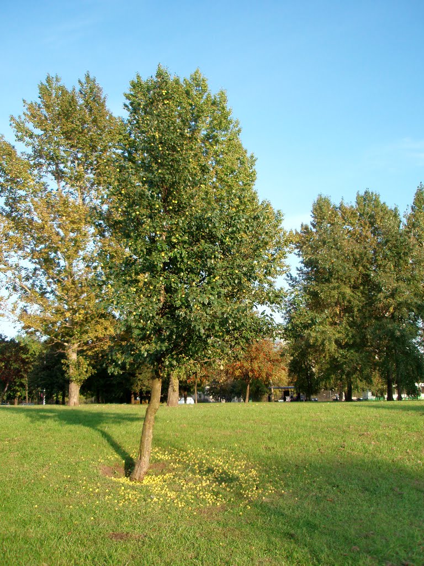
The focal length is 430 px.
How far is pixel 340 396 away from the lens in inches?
2125

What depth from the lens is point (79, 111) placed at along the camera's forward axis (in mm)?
25422

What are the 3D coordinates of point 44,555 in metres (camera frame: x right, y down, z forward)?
(-2.28, 3.72, 5.86)

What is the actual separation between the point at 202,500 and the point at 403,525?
3757 millimetres

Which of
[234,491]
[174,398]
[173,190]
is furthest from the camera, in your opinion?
[174,398]

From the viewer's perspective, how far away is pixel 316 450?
12195 millimetres

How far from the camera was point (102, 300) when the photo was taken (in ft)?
33.7

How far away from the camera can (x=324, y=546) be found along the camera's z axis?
20.3 feet

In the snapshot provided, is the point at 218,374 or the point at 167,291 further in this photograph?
the point at 218,374

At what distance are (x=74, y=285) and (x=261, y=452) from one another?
38.7 ft

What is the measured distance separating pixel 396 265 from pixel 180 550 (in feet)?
105

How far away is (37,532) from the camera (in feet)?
21.8

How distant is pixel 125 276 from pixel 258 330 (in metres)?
3.44

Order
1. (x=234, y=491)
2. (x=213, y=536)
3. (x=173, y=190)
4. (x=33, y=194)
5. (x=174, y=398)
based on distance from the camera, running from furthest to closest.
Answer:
(x=174, y=398) → (x=33, y=194) → (x=173, y=190) → (x=234, y=491) → (x=213, y=536)

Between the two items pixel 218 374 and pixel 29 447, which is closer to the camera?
pixel 29 447

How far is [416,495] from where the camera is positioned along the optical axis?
8.58 metres

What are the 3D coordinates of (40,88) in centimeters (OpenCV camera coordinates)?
(-1019, -1157, 2553)

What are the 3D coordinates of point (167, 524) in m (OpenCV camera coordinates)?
(-0.74, 4.03, 7.17)

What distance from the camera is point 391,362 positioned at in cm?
3216

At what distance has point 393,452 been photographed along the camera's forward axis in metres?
11.7

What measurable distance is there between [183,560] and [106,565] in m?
1.00

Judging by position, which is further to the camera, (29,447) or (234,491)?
(29,447)

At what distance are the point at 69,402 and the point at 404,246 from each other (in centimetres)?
2667
